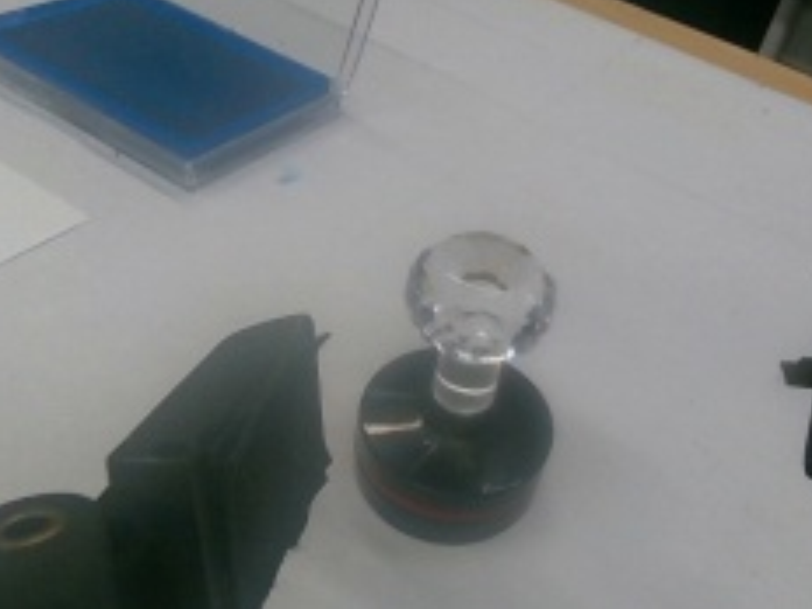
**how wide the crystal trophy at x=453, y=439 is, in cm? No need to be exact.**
Around 5 cm across.

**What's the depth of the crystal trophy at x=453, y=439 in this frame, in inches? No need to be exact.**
About 8 in.

